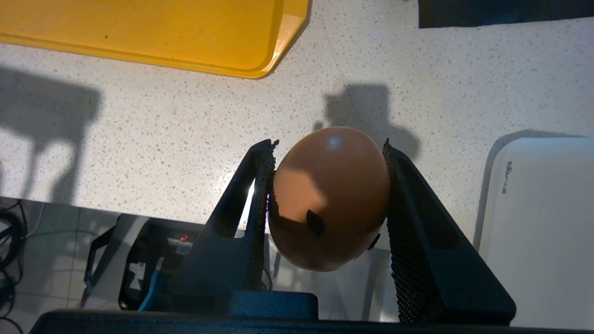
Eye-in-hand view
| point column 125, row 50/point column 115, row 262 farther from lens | point column 115, row 262 |
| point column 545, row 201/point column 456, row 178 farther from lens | point column 456, row 178 |
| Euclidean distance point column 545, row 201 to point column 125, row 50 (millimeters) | 446 |
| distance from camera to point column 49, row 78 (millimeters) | 331 |
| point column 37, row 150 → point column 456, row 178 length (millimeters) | 480 |
